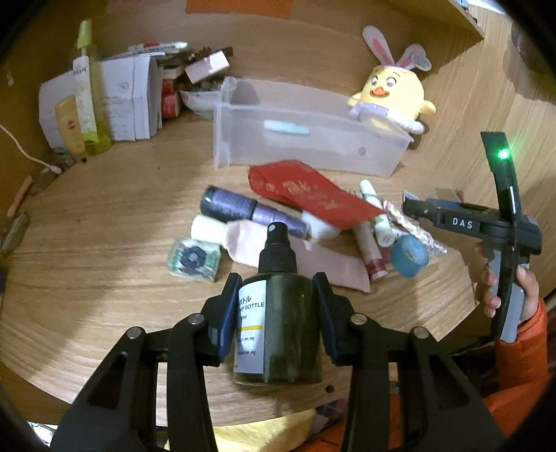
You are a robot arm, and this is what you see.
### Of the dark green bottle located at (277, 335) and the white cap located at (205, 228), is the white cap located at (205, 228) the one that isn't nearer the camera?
yes

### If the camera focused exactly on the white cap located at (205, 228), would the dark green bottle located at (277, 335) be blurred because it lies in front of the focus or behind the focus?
in front of the focus

